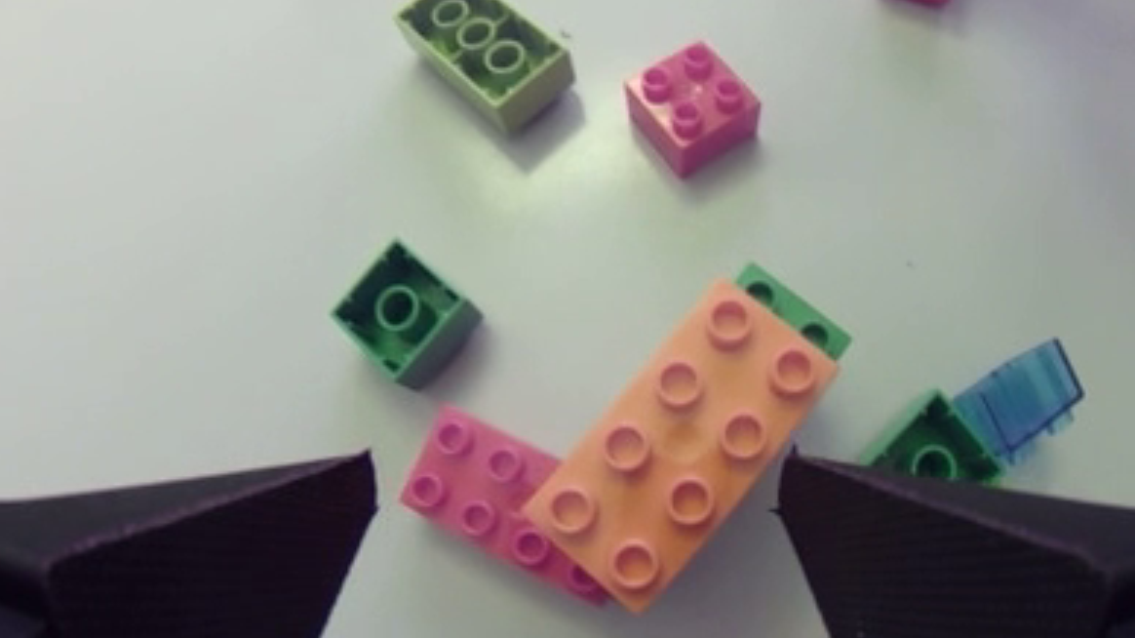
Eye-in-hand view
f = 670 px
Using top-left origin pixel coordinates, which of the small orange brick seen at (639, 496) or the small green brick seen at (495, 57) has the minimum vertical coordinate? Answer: The small green brick.
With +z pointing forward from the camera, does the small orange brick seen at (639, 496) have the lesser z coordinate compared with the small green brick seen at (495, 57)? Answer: Yes.
